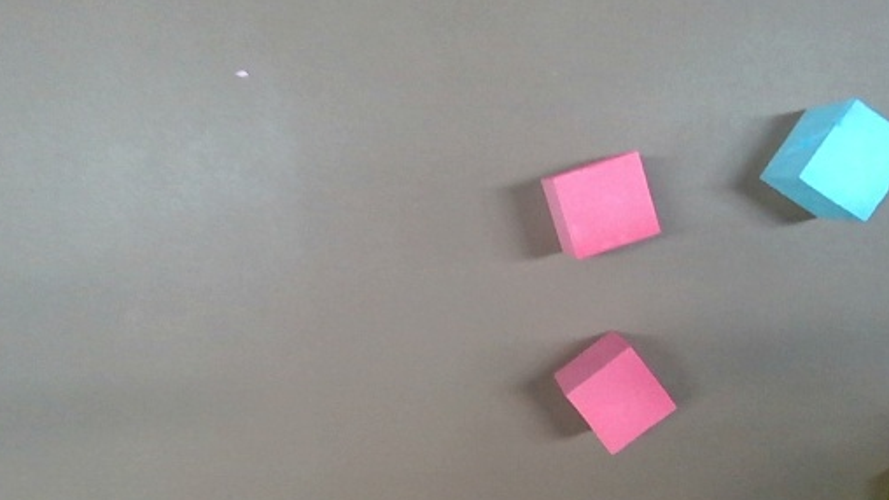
Input: Considering the gripper fingers open to 0.15 metres, is the light blue cube seen at column 837, row 163 too wide to fit between them? Answer yes or no.
Output: no
Input: Which lateral direction should the light blue cube seen at column 837, row 163 be displaced in so that it is horizontally centred in the frame, the camera remaining stationary?
Output: left
